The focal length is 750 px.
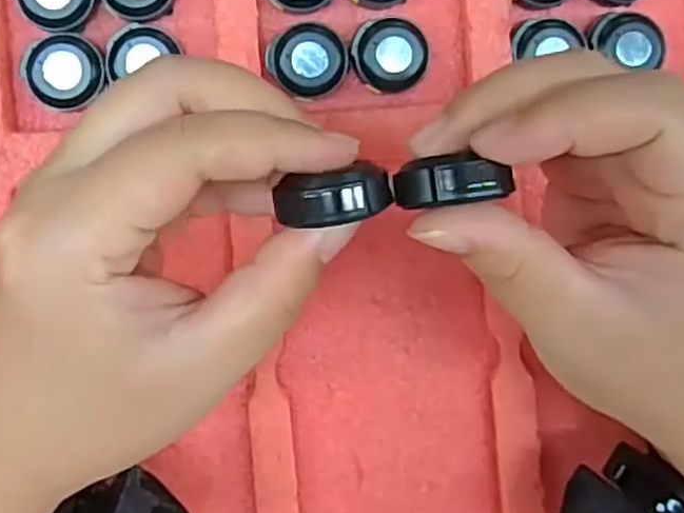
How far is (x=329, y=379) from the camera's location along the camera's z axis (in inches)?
12.25

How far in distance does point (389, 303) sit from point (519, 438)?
2.87 inches

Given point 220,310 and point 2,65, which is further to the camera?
point 2,65

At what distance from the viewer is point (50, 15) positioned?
0.26 m

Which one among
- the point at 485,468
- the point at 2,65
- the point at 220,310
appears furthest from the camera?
the point at 485,468

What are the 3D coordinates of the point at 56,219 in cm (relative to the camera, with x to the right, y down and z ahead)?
(-6.3, -0.9, 16.2)

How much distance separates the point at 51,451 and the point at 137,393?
0.088 ft

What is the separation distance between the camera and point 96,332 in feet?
0.56

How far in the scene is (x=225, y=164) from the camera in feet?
0.55

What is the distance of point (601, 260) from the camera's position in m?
0.20

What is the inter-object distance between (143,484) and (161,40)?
161 millimetres

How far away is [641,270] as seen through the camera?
7.53 inches

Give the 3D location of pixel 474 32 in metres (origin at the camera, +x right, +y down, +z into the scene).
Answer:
(0.051, -0.088, 0.283)

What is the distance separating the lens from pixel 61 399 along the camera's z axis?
7.14 inches

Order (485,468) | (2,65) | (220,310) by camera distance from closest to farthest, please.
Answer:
(220,310)
(2,65)
(485,468)

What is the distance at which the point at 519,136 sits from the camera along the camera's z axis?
17.5 cm

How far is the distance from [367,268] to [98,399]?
0.14 meters

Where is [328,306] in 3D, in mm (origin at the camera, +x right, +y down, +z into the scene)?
(-6, 18, 306)

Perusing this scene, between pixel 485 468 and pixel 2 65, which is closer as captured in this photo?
pixel 2 65

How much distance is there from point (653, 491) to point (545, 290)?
4.88 inches

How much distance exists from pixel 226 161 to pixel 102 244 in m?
0.03

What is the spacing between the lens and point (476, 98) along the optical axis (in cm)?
18.4
